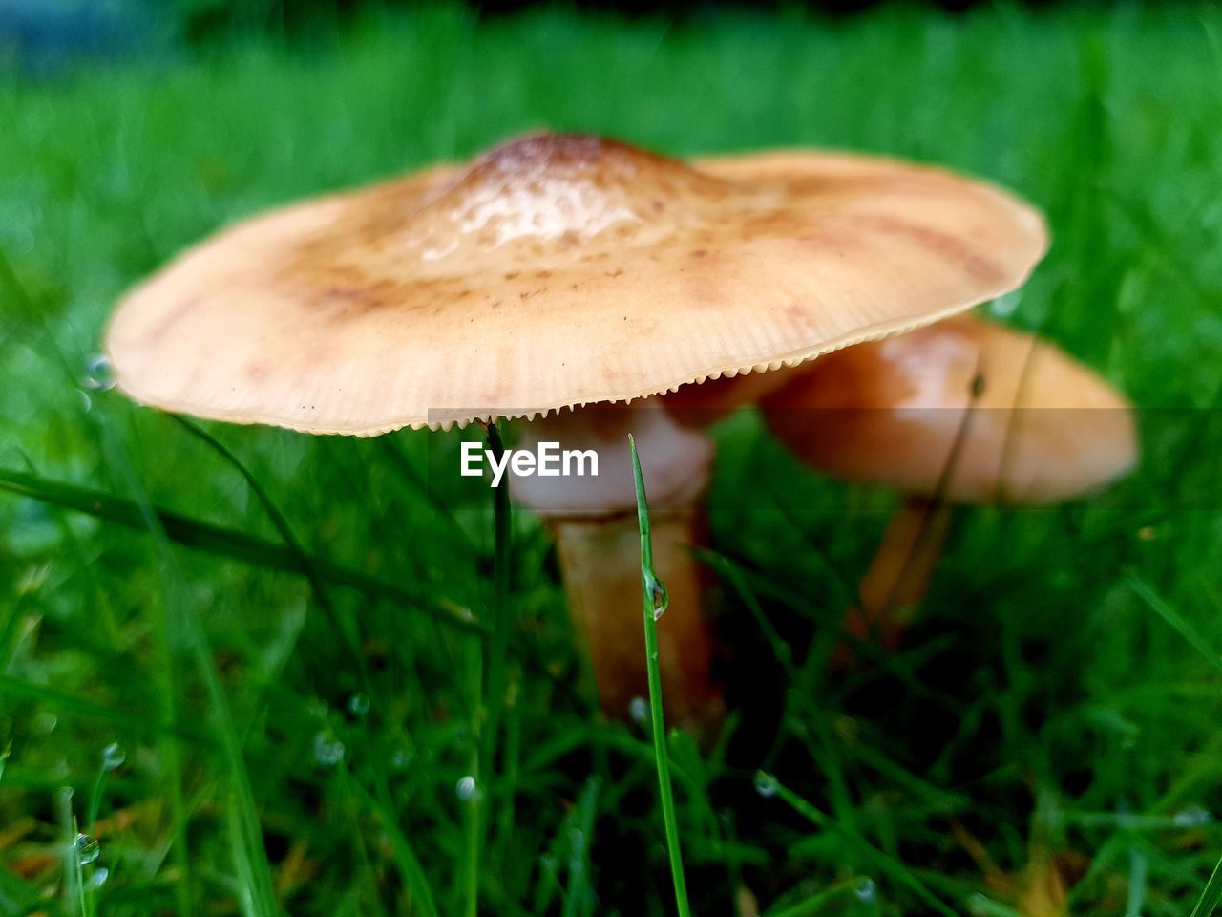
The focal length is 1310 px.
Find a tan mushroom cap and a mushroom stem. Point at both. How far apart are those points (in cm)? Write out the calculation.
Tan mushroom cap: pixel (561, 280), depth ~ 10.3 cm
Mushroom stem: pixel (620, 611), depth ~ 13.4 cm
Offset across the image ~ 3.0 cm
Depth offset = 13.4 - 10.3 = 3.1 cm
Straight-line distance = sqrt(offset across the image**2 + depth offset**2) = sqrt(3.0**2 + 3.1**2) = 4.3 cm
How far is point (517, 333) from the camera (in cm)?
9.8
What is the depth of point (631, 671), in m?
0.137
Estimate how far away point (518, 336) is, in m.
0.097
